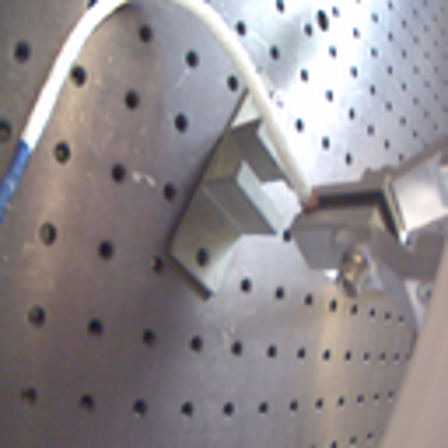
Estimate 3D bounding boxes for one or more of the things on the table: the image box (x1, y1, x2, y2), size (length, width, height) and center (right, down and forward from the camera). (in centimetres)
metal bracket: [172, 98, 284, 294]; [6.9, 2.9, 2.9]; [0.8, -1.1, 16.5] cm

